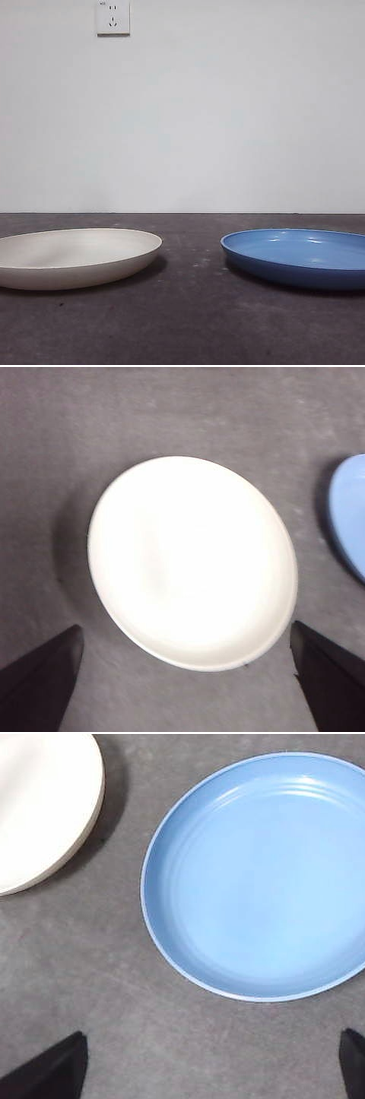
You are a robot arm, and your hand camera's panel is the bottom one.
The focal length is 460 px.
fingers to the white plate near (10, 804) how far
42.0 centimetres.

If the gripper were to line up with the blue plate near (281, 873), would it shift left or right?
Right.

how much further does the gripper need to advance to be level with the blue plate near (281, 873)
24.3 centimetres.

